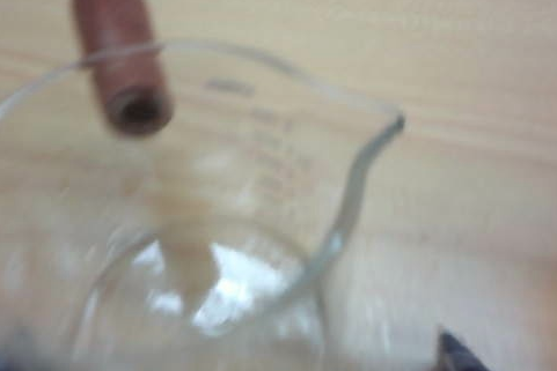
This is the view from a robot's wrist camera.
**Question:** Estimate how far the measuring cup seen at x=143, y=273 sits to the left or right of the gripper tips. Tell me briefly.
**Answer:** Something like 2.4 cm left.

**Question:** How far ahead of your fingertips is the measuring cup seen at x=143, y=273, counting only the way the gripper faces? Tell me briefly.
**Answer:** Roughly 2.6 cm ahead of the tips.

